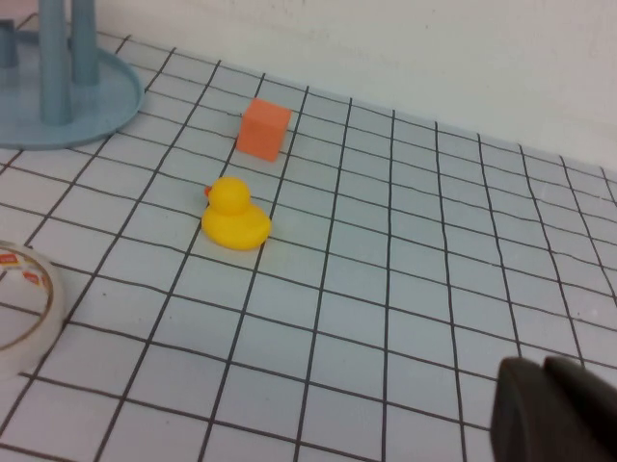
**Question:** From the viewpoint of this shot, is the yellow duck under 96cm away? Answer missing if you can't see it.
**Answer:** Yep.

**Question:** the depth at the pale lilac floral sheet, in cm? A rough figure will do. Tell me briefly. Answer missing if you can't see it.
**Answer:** missing

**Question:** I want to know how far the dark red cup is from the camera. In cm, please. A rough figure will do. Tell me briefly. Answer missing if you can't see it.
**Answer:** missing

